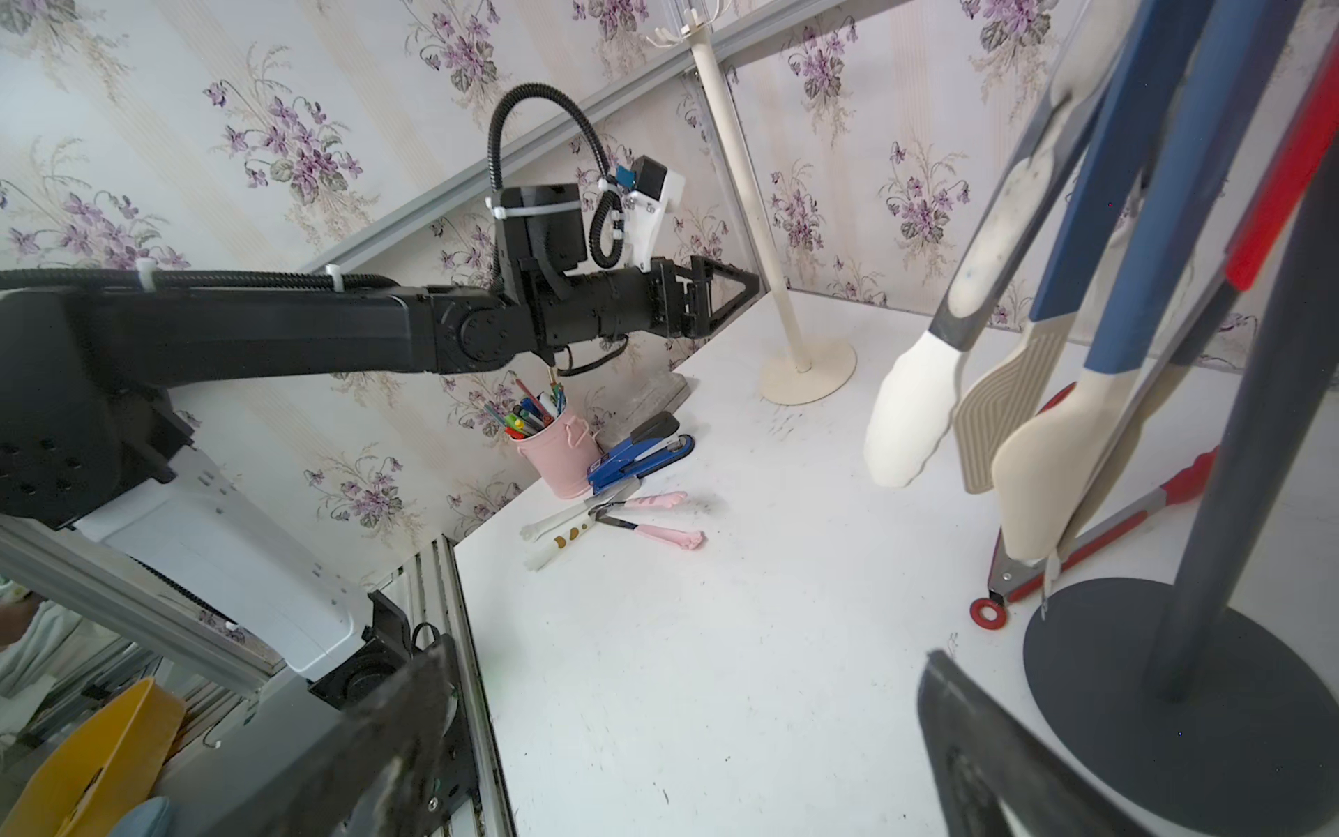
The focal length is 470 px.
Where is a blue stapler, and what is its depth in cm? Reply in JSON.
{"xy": [653, 446], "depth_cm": 67.4}
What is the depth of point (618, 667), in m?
0.46
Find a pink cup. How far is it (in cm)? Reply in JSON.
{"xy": [560, 448], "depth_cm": 64.1}
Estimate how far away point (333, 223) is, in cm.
58.4
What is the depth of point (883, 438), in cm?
23.9
